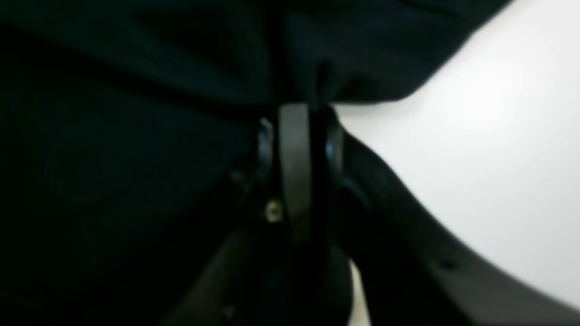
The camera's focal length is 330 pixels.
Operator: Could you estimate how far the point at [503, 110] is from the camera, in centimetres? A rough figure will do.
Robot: 11cm
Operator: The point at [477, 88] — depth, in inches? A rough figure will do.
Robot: 4in
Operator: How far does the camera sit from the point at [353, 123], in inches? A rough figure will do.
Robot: 4in
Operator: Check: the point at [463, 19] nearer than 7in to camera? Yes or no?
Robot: yes
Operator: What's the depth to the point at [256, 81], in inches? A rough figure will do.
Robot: 4in
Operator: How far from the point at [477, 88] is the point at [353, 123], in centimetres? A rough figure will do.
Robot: 5cm
